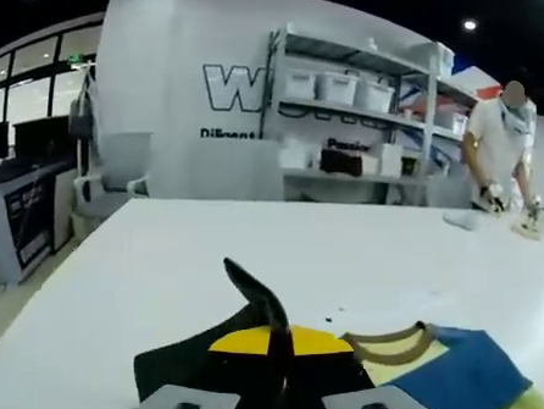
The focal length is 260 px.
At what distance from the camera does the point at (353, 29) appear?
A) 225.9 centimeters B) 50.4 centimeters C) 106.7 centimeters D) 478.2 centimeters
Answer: A
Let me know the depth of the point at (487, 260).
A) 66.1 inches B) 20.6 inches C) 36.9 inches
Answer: B
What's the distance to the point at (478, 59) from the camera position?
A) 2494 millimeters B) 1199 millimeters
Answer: A
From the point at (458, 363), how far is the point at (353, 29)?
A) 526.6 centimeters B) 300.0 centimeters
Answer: B
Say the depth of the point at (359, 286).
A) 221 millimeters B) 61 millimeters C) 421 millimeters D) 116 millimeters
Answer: C
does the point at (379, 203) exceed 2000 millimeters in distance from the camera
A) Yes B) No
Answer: A
